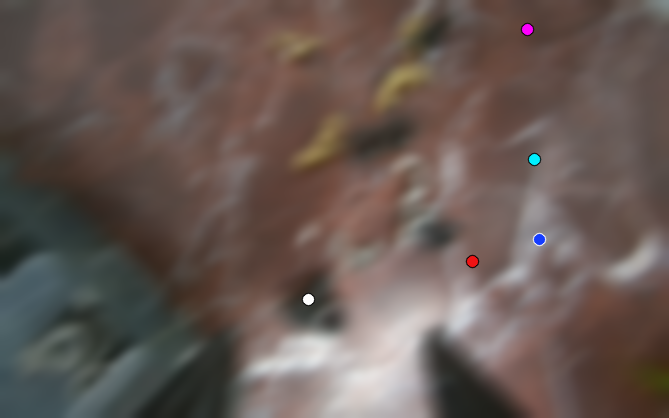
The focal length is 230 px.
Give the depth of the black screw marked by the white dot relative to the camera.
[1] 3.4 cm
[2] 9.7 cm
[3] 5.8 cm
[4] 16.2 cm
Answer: [4]
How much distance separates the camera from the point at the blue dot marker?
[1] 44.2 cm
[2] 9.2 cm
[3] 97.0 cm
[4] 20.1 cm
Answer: [4]
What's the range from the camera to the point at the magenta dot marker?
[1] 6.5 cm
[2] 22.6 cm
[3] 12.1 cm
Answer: [2]
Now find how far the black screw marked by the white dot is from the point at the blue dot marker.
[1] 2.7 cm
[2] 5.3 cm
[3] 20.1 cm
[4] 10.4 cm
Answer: [3]
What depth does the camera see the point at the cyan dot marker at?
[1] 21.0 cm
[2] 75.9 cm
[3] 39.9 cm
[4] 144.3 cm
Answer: [1]
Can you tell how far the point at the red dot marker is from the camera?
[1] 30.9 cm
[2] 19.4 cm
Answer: [2]
